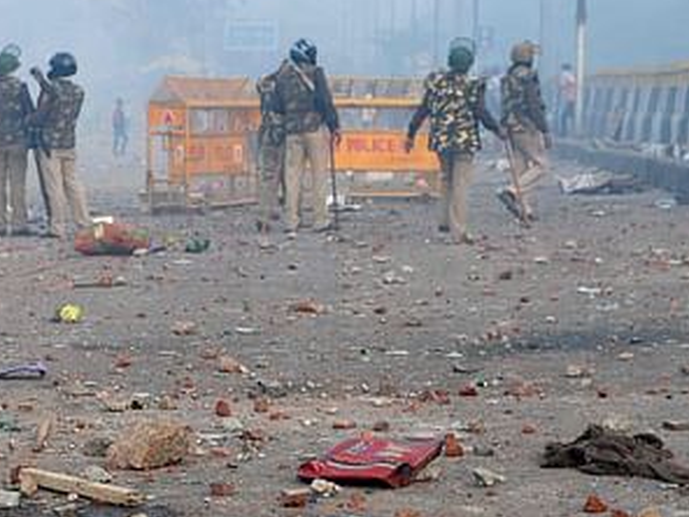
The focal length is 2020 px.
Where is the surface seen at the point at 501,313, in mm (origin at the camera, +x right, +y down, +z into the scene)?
(930, 327, 12060)

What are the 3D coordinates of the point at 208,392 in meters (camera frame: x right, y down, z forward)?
(-0.60, 0.59, 8.89)

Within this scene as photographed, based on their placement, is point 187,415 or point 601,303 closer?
point 187,415

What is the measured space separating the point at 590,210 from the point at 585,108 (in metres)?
24.4

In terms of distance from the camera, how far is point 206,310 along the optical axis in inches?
485

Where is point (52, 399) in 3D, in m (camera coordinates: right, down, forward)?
(-1.25, 0.60, 8.55)

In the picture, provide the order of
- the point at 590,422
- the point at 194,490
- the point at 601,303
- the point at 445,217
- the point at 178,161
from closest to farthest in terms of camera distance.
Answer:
the point at 194,490 → the point at 590,422 → the point at 601,303 → the point at 445,217 → the point at 178,161

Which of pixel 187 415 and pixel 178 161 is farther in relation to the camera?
pixel 178 161

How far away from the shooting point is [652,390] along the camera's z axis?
355 inches

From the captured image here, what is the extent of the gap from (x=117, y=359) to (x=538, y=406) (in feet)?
8.20

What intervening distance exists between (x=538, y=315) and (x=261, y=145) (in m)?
9.27

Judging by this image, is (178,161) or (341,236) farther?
(178,161)

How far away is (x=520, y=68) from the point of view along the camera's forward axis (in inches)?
849

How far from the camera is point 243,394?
8.85m

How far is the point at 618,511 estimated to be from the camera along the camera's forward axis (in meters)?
6.17

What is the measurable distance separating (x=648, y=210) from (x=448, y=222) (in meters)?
4.63

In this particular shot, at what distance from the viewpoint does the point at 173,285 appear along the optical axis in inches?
548

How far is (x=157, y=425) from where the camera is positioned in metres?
6.91

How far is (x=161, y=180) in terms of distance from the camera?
24673 millimetres

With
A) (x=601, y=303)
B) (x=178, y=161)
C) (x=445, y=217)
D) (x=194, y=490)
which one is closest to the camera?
(x=194, y=490)

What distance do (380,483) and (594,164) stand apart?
30049mm

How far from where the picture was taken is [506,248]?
17.3m

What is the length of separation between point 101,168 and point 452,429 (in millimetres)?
32428
